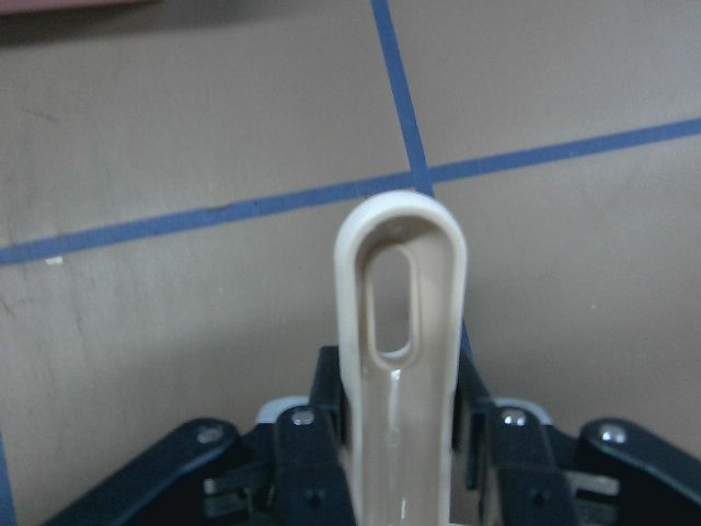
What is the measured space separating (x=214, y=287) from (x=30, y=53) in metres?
0.15

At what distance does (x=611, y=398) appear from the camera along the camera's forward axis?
0.27m

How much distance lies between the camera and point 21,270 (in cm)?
25.1

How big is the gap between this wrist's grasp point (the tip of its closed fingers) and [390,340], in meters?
0.08

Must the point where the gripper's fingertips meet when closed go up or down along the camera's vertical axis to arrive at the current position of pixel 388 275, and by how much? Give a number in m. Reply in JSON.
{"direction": "up", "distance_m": 0.031}

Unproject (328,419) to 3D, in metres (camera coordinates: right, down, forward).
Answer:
(-0.007, 0.034, 0.110)

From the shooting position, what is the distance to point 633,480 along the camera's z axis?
0.311ft

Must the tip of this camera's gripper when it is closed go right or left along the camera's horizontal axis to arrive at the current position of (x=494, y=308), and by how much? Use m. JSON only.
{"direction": "right", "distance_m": 0.060}

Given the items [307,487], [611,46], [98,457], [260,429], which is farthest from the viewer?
[611,46]

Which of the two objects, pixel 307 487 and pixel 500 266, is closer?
pixel 307 487

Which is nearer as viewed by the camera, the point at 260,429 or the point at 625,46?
the point at 260,429

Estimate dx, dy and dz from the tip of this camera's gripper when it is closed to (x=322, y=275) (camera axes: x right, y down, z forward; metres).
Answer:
(-0.030, -0.031, 0.103)

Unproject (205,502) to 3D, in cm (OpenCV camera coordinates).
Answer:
(-3.0, 4.7, 9.9)

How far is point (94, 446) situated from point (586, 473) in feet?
0.76

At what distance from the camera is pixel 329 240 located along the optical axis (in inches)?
10.40

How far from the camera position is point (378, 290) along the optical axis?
0.795ft

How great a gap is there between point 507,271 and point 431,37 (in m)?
0.14

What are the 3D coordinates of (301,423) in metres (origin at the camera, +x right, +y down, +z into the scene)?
(-0.012, 0.034, 0.108)

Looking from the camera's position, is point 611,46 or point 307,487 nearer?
point 307,487

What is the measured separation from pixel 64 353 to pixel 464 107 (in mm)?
242

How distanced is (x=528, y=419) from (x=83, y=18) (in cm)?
28.8

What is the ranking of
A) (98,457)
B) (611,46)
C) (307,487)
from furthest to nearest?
(611,46) > (98,457) > (307,487)

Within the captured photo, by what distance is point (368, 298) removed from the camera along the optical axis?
0.477 feet

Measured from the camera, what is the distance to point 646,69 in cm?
29.5

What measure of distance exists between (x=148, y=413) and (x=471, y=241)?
0.608 ft

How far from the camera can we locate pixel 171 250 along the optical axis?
258 millimetres

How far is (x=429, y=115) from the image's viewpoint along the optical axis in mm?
279
